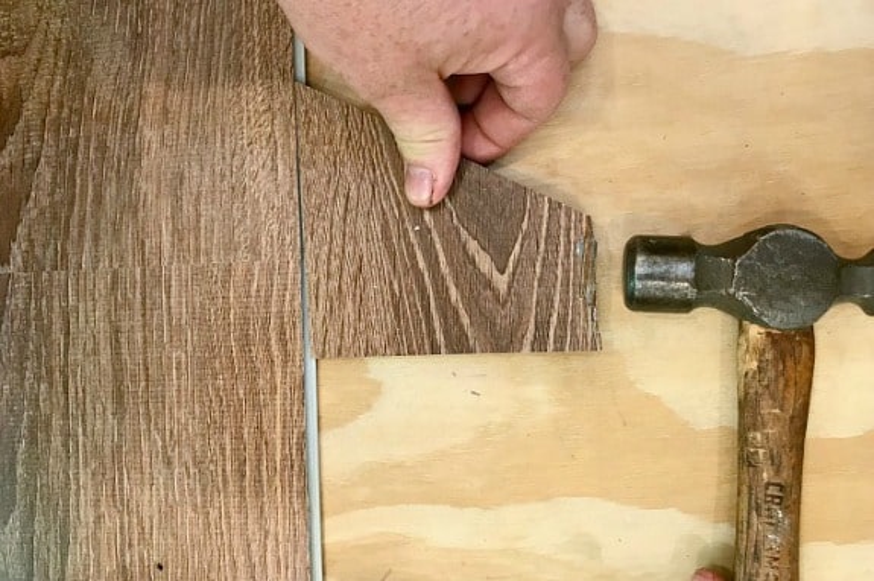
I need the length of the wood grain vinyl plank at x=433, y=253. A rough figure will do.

15 centimeters

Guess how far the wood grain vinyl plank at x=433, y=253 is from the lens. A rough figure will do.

64 centimeters

